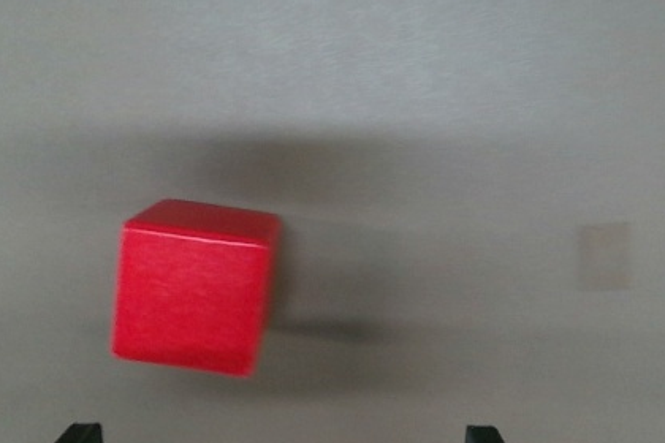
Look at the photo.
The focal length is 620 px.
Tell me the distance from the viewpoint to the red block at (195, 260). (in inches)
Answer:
7.9 in.
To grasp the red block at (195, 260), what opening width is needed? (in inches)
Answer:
2.0 in.
